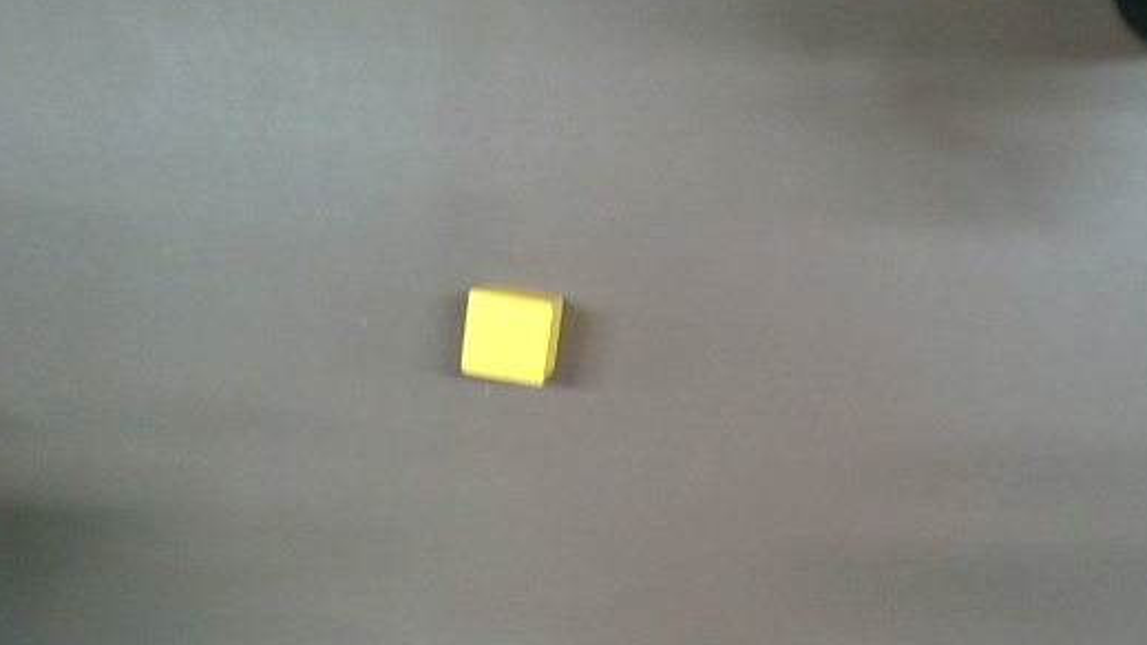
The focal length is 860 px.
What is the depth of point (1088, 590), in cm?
59.0
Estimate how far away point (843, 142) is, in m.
0.532
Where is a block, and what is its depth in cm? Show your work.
Location: (509, 336)
Opposite edges: (463, 332), (557, 342)
Apparent size = sqrt((557 - 463)^2 + (342 - 332)^2) = 95 px
Physical size ≈ 5.6 cm
Distance = focal length * physical size / apparent size = 860 * 5.6 / 95 = 50.7 cm
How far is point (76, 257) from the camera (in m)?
0.541
